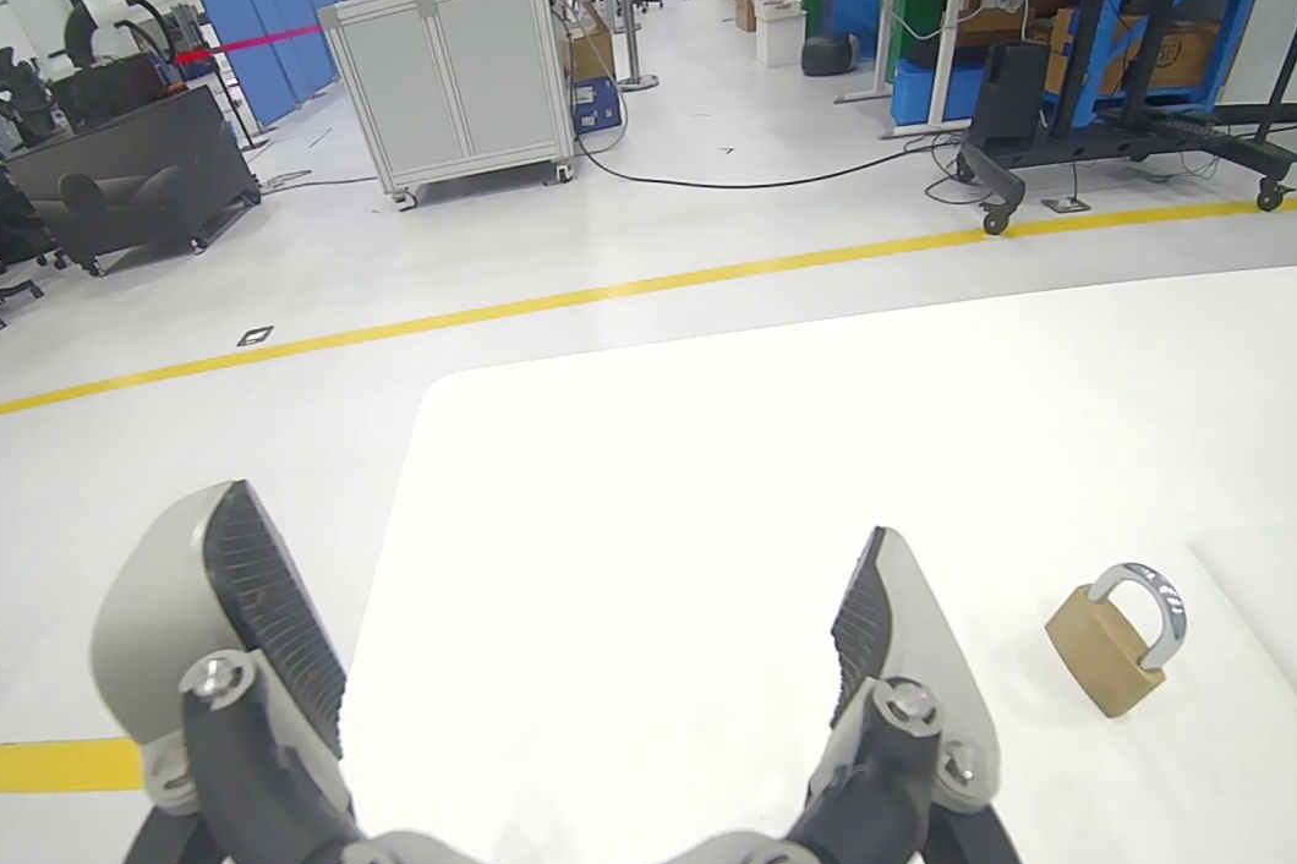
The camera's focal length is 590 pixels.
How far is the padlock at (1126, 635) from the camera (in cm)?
20.8
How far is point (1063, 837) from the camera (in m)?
0.204
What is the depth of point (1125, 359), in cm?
36.5
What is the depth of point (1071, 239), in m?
1.755
